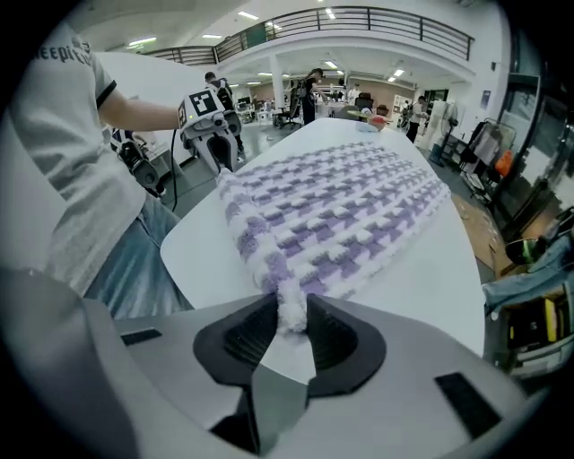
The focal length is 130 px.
**Between the surface at (218,278) and the surface at (363,125), which is further from where the shot was taken?**
the surface at (363,125)

**I'd like to know which is nearer the camera: the surface at (367,153) or the surface at (352,259).**
the surface at (352,259)

**What is the Euclidean distance between the surface at (355,294) and the surface at (367,153) in mm? Roughly is fine. Don't use digits.**
three hundred eighty-nine millimetres

**how far the surface at (352,259) from the surface at (363,125)
Give it in mm. Roughly is fine. Don't use digits.**
seven hundred seventy-one millimetres

**How far away does the surface at (355,294) sit from the point where this was shot in mm? Roughly is fine. Don't use digits.**
one hundred thirty millimetres

**I want to know how far the surface at (382,265) is from the surface at (306,249). Give it in mm. Roughly is fine. Don't use digits.**
ninety-five millimetres

